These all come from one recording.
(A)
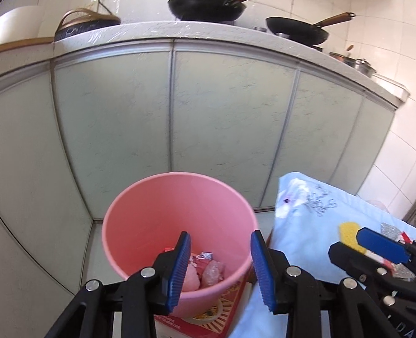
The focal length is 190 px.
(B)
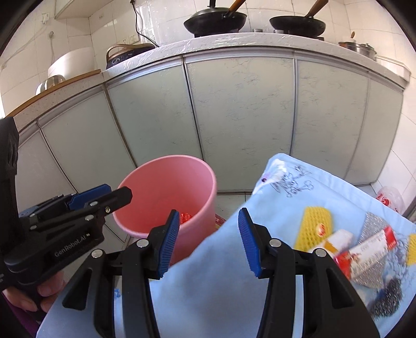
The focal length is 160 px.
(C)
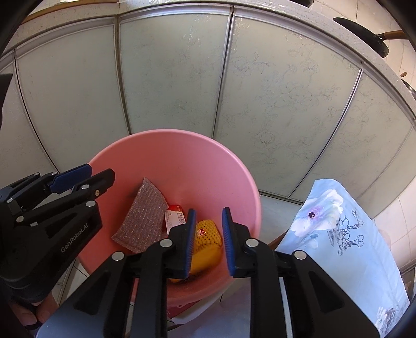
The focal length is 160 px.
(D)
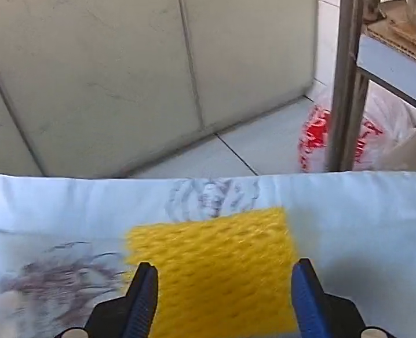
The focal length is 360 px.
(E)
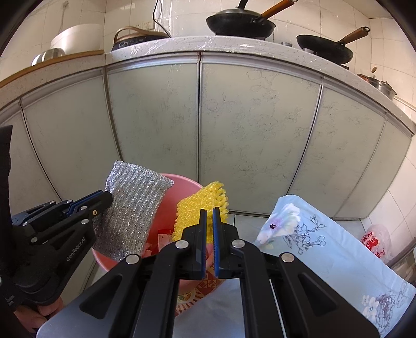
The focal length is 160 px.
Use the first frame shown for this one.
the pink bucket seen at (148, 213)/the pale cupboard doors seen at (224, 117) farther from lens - The pale cupboard doors.
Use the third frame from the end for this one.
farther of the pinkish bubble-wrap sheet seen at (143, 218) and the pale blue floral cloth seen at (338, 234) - The pinkish bubble-wrap sheet.
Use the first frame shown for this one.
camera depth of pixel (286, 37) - 0.545 meters.
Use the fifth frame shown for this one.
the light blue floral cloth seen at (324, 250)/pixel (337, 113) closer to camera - The light blue floral cloth seen at (324, 250).
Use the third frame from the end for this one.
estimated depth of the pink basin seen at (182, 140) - 0.238 meters.
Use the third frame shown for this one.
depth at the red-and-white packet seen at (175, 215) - 0.309 meters.
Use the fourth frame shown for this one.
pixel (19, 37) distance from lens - 0.555 meters.
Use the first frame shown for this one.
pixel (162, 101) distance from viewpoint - 0.530 meters.
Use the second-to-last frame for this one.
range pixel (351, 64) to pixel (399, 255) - 0.233 meters.
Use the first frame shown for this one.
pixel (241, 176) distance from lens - 0.749 meters.
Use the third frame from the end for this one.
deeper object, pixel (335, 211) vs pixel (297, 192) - Pixel (297, 192).
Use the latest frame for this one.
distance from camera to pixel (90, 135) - 0.462 meters.
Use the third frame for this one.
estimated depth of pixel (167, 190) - 0.318 meters.
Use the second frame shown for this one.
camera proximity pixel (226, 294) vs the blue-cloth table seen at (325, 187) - Pixel (226, 294).
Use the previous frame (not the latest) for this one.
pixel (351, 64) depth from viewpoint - 0.321 meters.
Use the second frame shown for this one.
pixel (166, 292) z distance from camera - 0.158 meters.
